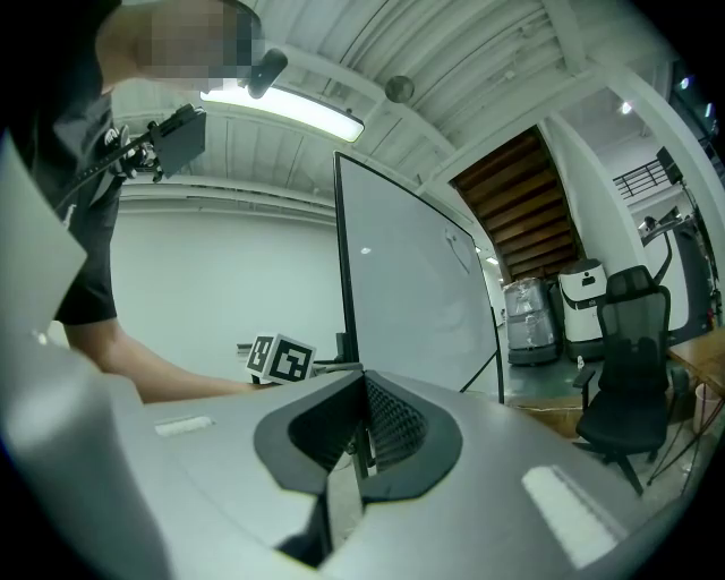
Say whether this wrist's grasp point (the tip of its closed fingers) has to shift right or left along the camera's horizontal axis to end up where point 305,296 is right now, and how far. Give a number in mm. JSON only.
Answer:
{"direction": "left", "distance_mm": 666}

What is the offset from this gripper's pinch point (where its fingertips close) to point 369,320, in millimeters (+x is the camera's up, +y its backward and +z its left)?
(-21, -284, -21)

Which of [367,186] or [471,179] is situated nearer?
[367,186]

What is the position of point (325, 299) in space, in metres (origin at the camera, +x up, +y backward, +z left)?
(-0.138, -2.024, 0.460)

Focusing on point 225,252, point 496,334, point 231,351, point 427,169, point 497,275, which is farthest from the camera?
point 497,275

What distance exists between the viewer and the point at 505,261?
7.524 feet

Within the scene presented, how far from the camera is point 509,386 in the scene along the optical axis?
1.285 m

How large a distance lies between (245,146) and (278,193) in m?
0.608

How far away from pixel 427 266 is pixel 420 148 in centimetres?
174.5

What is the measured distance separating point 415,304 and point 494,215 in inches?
97.32

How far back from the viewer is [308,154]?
4.831ft

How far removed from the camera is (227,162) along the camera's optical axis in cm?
128.3

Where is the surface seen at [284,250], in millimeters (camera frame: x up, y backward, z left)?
(446, -1912, 943)

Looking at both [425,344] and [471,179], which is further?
[471,179]

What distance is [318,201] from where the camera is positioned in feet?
5.675

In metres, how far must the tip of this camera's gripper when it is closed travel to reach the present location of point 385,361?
0.308

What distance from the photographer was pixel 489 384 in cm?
146.2

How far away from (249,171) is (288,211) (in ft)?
2.162

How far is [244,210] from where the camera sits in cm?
165.8

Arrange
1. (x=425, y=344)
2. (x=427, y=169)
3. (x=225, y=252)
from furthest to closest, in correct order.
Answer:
(x=427, y=169), (x=225, y=252), (x=425, y=344)

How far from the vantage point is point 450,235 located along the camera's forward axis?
2.836 ft

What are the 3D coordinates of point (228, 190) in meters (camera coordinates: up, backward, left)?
(1.024, -1.375, 1.426)

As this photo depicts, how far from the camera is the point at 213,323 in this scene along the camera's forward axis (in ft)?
4.360

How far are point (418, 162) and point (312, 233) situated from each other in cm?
160.2

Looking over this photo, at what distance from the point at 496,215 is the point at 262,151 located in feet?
9.793

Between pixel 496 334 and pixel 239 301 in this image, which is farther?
pixel 239 301

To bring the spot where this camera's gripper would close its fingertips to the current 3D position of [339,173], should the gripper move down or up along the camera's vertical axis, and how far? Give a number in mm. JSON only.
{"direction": "up", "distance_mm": 402}
